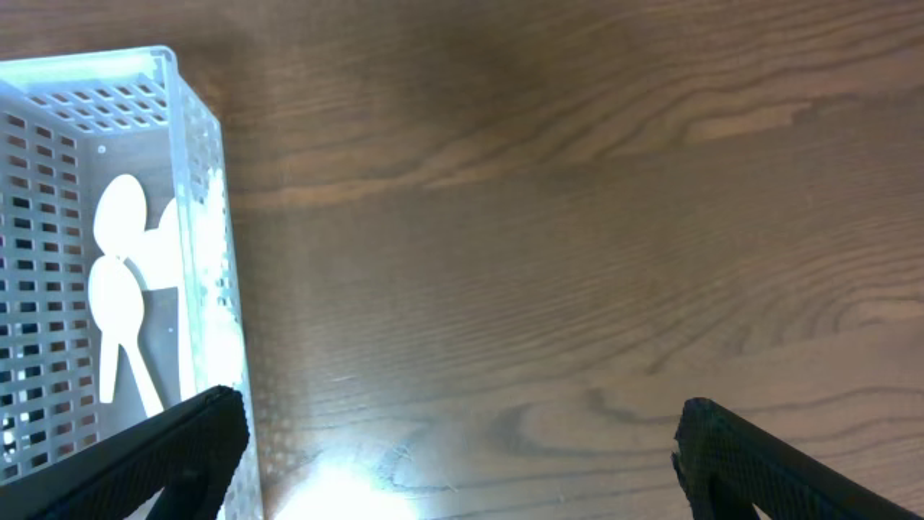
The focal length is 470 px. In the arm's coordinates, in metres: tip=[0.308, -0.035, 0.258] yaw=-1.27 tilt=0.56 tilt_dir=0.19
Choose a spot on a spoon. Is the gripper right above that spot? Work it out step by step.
Spoon: at (117, 304)
Where the gripper would land: (435, 349)
Gap right in the image ≈ -0.234 m
Gap up in the image ≈ 0.033 m
Image right, in the arm's axes = (cos(yaw), sin(yaw)) = (cos(-1.27), sin(-1.27)) = (0.296, -0.955)
Image up, in the arm's axes = (-sin(yaw), cos(yaw)) = (0.955, 0.296)
Move = gap right × image right + gap up × image up = -0.234 × (0.296, -0.955) + 0.033 × (0.955, 0.296) = (-0.038, 0.233) m
Target = tip + move = (0.308, -0.035) + (-0.038, 0.233) = (0.270, 0.198) m
Distance to move = √((-0.038)² + 0.233²) = 0.236 m
Lined up (within 0.02 m)? 0.236 ≥ 0.02, so no
